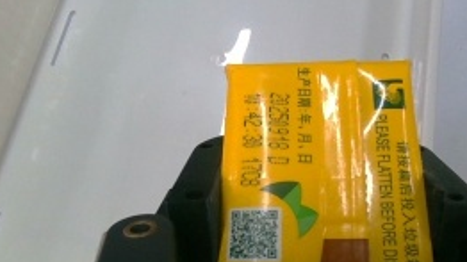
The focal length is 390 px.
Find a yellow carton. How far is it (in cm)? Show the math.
Pixel: (325, 223)
Edges: (221, 225), (426, 225)
Size in the image = 426 - 221 = 205 px
Real size ~ 4.5 cm
Depth = focal length * real size / size in the image = 390 * 4.5 / 205 = 8.6 cm
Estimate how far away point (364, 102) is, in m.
0.095
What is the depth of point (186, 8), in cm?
21.4
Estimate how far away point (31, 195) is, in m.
0.187
